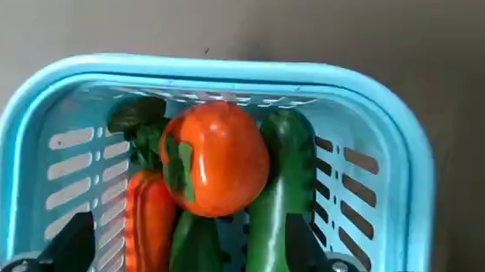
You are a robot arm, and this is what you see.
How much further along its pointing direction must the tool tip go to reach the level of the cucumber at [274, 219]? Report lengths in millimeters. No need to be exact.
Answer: 96
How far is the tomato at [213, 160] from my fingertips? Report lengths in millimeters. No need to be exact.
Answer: 65
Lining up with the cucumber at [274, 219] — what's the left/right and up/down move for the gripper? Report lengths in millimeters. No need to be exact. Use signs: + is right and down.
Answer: (57, 48)
